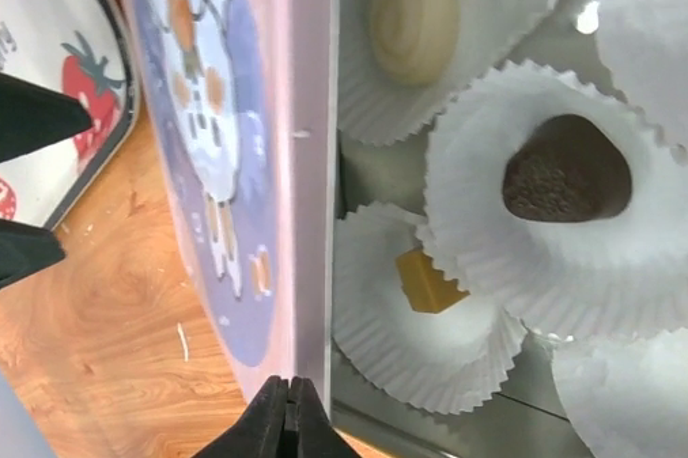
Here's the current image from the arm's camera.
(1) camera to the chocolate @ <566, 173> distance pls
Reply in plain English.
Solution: The chocolate @ <566, 173> sits about 156 millimetres away.
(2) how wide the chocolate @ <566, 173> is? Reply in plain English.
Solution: About 32 millimetres, judging by the image.
